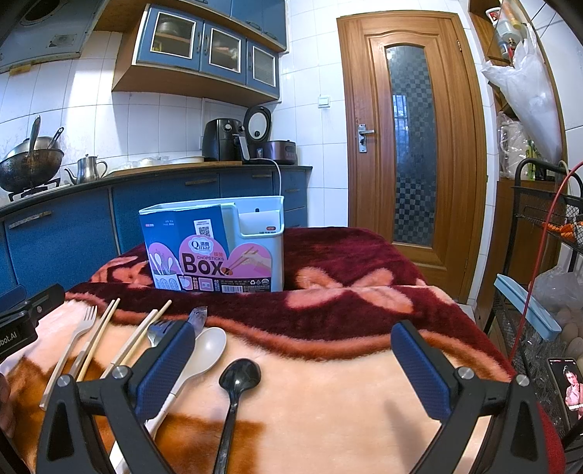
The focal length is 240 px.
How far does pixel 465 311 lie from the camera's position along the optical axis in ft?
3.62

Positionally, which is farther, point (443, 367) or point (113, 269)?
point (113, 269)

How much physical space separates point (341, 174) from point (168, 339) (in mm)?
1516

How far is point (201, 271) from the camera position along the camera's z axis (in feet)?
0.90

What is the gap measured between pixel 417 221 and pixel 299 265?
3.905 feet

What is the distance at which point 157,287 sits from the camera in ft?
0.97

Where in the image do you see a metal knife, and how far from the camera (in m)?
[198,319], 0.221 m

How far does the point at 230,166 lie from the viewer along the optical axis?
967 mm

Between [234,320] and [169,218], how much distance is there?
0.14 metres

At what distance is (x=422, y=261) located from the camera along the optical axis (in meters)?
1.31

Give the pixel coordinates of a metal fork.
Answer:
(159,332)

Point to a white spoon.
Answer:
[204,354]

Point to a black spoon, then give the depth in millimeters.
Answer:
[237, 385], 133 millimeters

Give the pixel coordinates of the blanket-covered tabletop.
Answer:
[330,392]

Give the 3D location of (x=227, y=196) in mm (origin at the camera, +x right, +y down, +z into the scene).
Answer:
(-280, -180, 1008)

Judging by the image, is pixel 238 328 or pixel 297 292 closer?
pixel 238 328

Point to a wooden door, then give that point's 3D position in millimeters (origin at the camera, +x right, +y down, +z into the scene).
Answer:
[408,140], at (677, -576, 1194)

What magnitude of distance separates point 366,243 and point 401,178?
1041 mm

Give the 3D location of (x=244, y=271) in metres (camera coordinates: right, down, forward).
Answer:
(-0.056, 0.041, 0.276)

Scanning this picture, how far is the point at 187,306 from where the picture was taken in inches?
9.73

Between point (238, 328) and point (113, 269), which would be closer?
point (238, 328)

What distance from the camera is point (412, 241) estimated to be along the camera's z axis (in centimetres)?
132.4

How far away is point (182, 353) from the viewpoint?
87 millimetres
